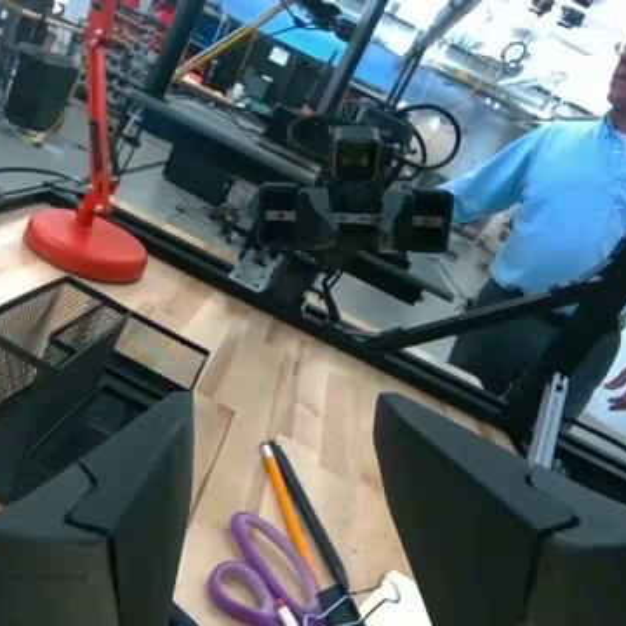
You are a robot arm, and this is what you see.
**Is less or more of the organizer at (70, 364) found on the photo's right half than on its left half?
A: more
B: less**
B

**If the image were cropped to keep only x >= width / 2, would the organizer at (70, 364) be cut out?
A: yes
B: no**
A

